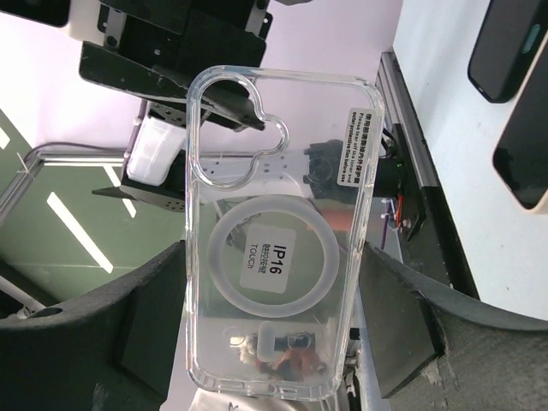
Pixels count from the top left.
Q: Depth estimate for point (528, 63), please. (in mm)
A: Roughly 246 millimeters from the viewpoint.
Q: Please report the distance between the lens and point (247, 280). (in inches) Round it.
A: It's 6 inches away.
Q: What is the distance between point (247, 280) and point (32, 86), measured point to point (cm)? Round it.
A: Roughly 92 centimeters in a straight line.
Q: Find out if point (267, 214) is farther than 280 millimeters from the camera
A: Nope
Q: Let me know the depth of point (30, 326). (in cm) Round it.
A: Depth: 5 centimeters.
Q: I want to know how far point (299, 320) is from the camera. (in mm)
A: About 152 millimeters from the camera.
